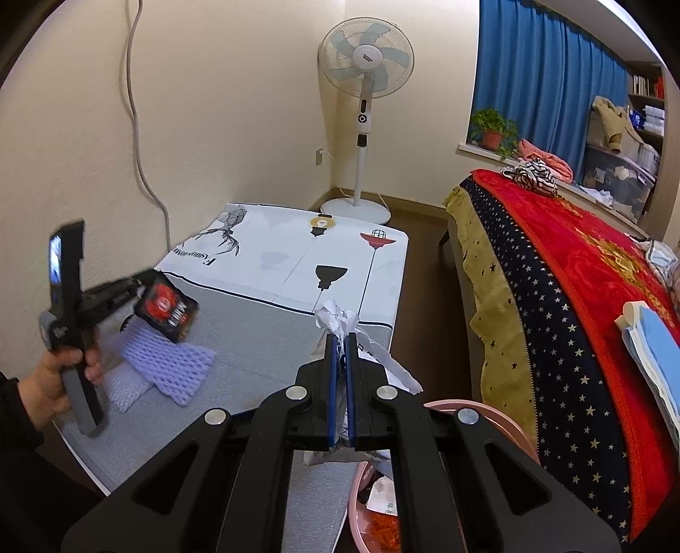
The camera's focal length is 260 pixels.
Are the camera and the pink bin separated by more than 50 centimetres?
no
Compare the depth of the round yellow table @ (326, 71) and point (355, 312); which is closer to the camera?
The camera can't see the round yellow table from here.
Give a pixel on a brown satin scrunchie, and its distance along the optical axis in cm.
I can't spot any brown satin scrunchie.
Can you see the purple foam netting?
yes
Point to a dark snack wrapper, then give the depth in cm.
(167, 312), 28.9 centimetres
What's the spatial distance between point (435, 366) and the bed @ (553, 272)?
around 49.6 centimetres
